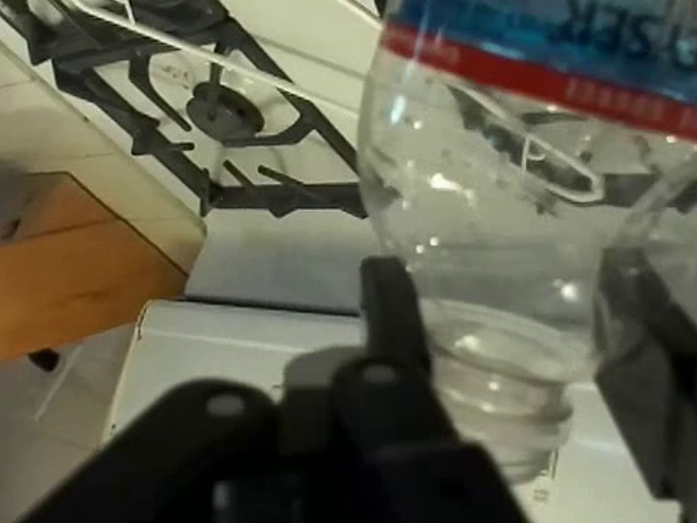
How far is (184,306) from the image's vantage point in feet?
3.265

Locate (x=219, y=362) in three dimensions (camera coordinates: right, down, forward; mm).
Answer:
(-113, 88, 923)

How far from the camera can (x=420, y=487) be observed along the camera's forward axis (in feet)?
0.327

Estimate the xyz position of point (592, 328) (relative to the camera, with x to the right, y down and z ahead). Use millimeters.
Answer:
(35, 9, 152)

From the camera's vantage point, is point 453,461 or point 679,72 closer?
point 453,461

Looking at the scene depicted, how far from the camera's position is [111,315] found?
1139 millimetres

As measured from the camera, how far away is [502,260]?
0.149 metres

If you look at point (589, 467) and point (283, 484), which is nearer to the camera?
point (283, 484)

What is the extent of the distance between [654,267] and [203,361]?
81.1cm

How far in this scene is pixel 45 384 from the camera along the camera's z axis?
1327mm

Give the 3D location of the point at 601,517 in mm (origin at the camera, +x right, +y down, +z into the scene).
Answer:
(153, 155, 656)

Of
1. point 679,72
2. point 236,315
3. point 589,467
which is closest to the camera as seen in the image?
point 679,72

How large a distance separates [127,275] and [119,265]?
0.015 m

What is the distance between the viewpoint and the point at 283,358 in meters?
0.866

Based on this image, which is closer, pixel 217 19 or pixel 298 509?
pixel 298 509

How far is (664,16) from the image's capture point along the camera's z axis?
0.431 feet

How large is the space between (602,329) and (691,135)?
0.031 metres

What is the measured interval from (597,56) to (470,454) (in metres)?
0.057

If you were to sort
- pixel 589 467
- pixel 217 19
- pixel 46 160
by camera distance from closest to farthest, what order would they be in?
pixel 589 467 → pixel 217 19 → pixel 46 160

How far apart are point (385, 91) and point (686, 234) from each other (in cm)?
4.6

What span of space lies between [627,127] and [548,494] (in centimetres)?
57.6

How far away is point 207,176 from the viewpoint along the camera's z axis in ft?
3.263

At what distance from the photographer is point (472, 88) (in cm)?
14.1
